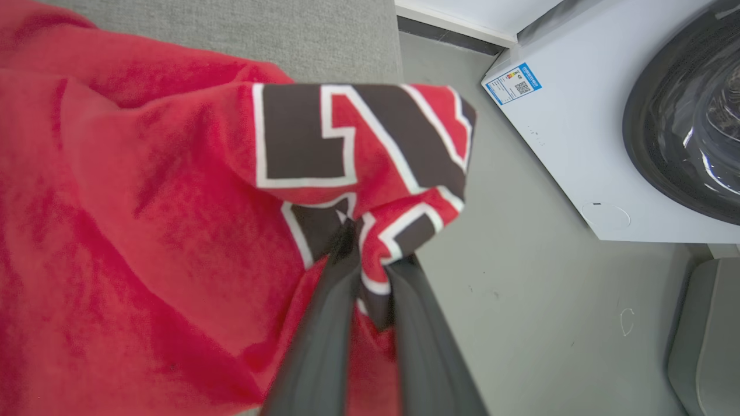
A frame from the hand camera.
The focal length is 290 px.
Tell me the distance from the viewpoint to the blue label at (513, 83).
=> 67.7 cm.
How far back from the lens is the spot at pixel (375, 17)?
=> Roughly 19.4 cm from the viewpoint.
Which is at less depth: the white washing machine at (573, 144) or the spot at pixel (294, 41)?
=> Going with the spot at pixel (294, 41).
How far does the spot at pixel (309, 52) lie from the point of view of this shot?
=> It's roughly 16.3 cm from the lens.
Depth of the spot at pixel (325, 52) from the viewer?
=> It's 16.8 cm away.
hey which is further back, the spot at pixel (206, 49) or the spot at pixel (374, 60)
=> Looks like the spot at pixel (374, 60).
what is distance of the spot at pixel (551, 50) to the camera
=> Roughly 58.5 cm from the viewpoint.
